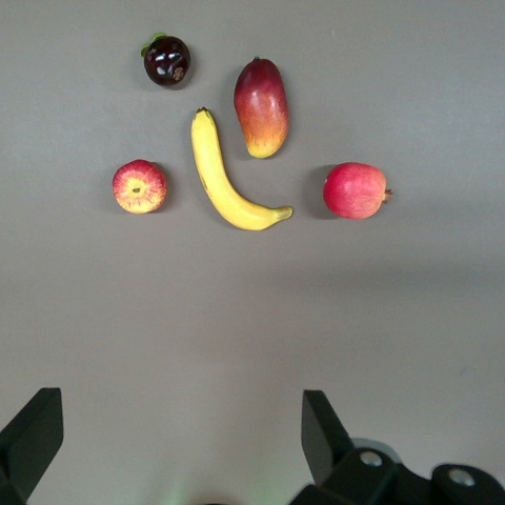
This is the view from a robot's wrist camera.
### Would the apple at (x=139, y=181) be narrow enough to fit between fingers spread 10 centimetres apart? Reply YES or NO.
YES

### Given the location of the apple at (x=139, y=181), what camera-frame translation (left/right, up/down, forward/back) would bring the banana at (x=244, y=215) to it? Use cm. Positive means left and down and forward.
14.1, -4.1, -2.8

